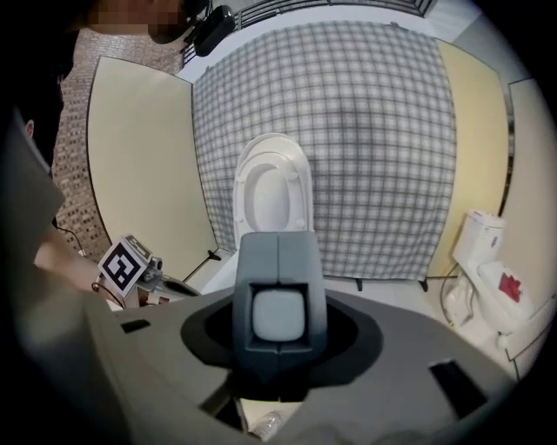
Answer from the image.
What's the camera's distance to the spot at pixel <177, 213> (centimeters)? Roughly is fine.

approximately 94 cm

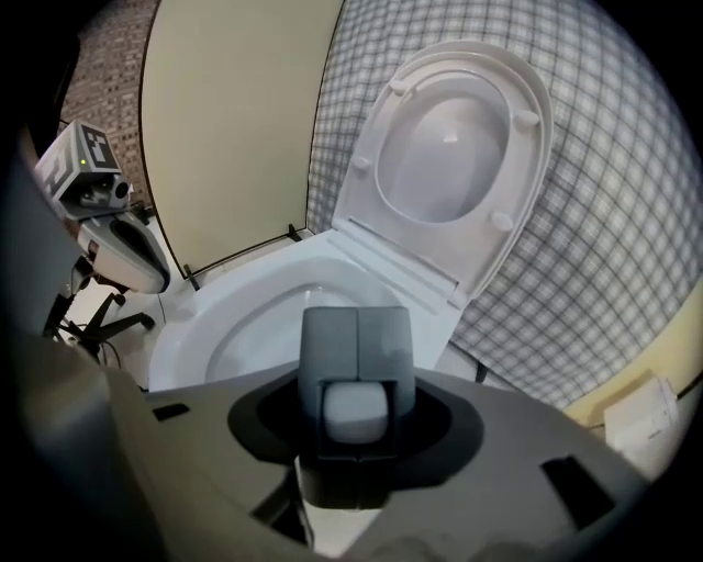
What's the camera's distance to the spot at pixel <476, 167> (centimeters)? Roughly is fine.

approximately 24 cm

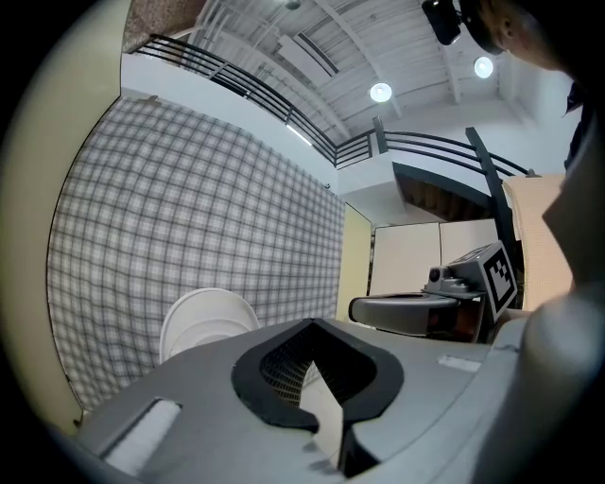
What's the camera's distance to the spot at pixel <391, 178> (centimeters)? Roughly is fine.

approximately 189 cm

